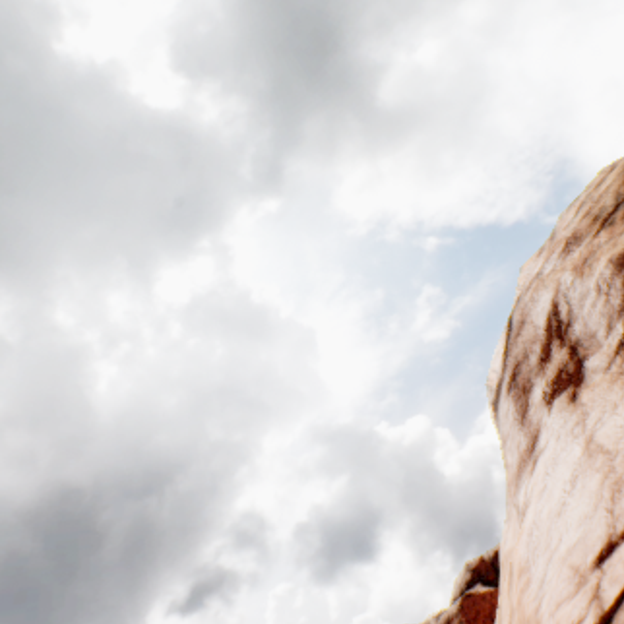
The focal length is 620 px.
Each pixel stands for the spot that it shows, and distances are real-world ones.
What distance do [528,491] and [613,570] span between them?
3901 mm

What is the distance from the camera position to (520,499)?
1089 centimetres

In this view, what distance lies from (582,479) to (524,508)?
2.21 metres

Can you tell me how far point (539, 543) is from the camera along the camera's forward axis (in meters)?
8.92

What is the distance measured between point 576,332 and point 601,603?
5.58 metres

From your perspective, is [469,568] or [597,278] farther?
[469,568]

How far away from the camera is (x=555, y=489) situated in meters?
9.30

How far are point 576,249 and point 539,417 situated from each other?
368 centimetres

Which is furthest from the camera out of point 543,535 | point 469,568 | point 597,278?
point 469,568

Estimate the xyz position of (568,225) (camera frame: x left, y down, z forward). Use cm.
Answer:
(-600, -205, 1503)

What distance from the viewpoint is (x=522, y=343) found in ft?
42.0

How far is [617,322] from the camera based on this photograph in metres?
10.2

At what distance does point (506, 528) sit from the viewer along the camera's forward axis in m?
11.2

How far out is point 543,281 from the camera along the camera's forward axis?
1332 centimetres

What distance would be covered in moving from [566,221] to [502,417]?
557cm

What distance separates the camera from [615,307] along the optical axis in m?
10.2

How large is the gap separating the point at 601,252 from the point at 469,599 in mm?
12432

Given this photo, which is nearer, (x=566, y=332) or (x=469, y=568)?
(x=566, y=332)

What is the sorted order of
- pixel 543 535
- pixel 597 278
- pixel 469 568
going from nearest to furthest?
pixel 543 535, pixel 597 278, pixel 469 568

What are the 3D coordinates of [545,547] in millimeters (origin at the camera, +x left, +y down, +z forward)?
(-3119, 3181, 8657)

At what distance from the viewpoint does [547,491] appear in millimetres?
9645

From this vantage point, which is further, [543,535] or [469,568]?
[469,568]

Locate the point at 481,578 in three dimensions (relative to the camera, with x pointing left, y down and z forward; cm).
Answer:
(-535, 854, 2041)
